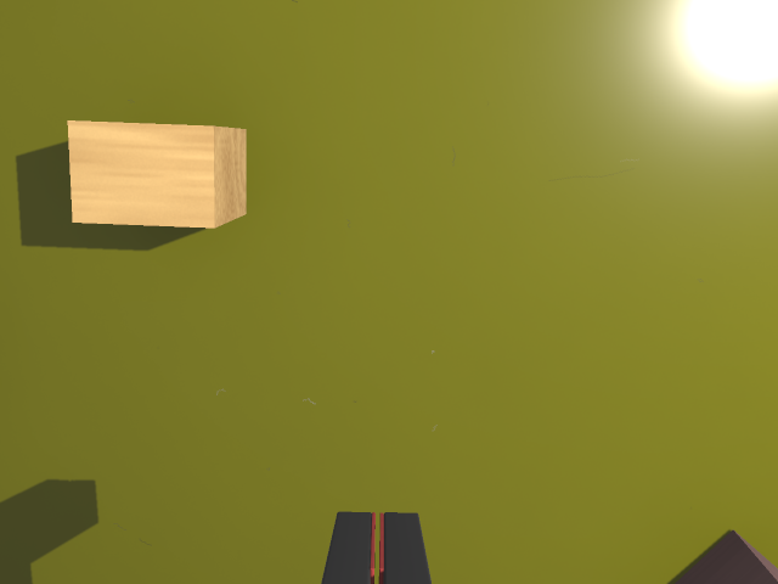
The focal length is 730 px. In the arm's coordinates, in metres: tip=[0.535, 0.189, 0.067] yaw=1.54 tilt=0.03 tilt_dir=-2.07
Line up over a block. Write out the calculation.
Block: pixel (156, 174)
Going straight down, the gripper lands at: (390, 340)
Gap right in the image ≈ -0.071 m
Gap up in the image ≈ 0.063 m
Image right, in the arm's axes = (cos(yaw), sin(yaw)) = (cos(1.54), sin(1.54)) = (0.031, 1.000)
Image up, in the arm's axes = (-sin(yaw), cos(yaw)) = (-1.000, 0.031)
Move = gap right × image right + gap up × image up = -0.071 × (0.031, 1.000) + 0.063 × (-1.000, 0.031) = (-0.065, -0.069) m
Target = tip + move = (0.535, 0.189) + (-0.065, -0.069) = (0.470, 0.120) m
Distance to move = √((-0.065)² + (-0.069)²) = 0.095 m
Already lined up (within 0.02 m)? 0.095 ≥ 0.02, so no
